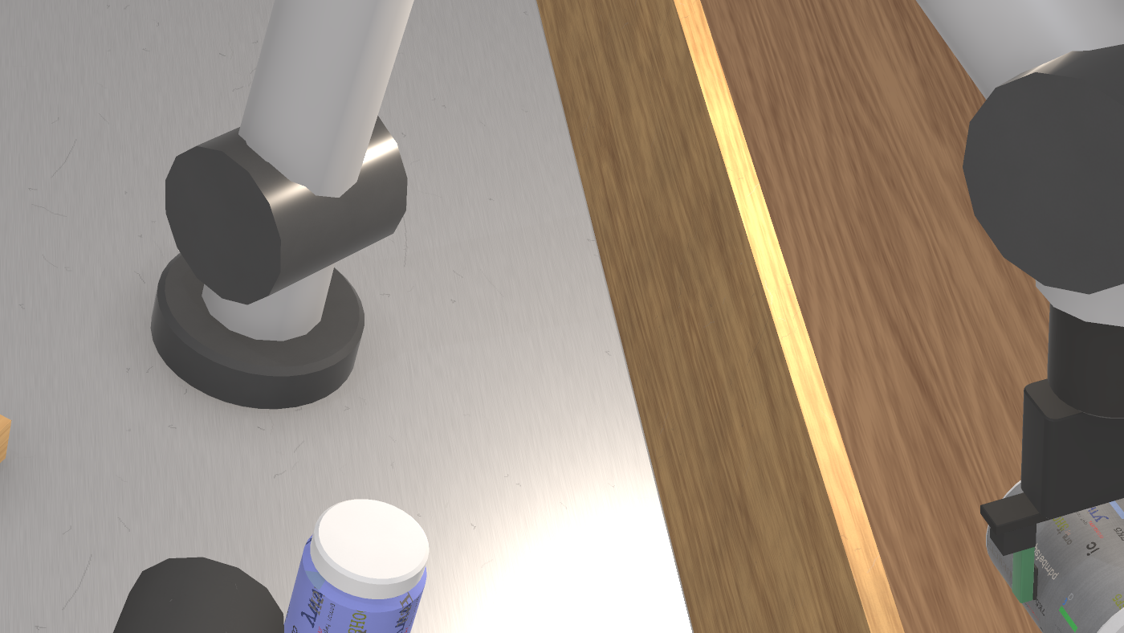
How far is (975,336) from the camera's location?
2922 mm

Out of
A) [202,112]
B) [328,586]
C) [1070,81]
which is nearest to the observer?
[1070,81]

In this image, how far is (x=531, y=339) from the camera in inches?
69.68

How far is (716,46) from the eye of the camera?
3.223 metres

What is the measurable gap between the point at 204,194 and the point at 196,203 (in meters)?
0.011

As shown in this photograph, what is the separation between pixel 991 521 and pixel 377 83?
1.512ft

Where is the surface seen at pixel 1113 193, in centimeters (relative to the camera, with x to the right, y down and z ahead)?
(22.6, -5.0, 113.0)

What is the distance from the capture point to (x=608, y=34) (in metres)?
2.041

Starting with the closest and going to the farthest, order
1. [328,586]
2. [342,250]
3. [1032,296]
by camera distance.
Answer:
[328,586]
[342,250]
[1032,296]

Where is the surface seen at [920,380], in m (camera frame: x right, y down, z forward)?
(0.371, 0.066, 2.843)

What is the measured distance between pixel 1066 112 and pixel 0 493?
2.296ft

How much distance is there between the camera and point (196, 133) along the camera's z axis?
1.846 meters

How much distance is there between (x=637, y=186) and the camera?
6.369 feet

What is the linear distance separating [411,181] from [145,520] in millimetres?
387

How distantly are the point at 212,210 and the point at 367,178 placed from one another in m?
0.092

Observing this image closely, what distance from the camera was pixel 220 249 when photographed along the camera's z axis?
160.3 cm

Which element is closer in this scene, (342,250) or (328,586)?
(328,586)

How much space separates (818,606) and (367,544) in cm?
29.1

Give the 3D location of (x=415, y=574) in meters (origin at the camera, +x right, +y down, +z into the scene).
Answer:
(-0.074, 0.131, 1.390)

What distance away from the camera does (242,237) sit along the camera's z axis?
5.200 ft

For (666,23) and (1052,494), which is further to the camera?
(666,23)

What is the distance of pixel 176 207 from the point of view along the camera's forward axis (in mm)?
1616

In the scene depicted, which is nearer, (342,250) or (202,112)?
(342,250)
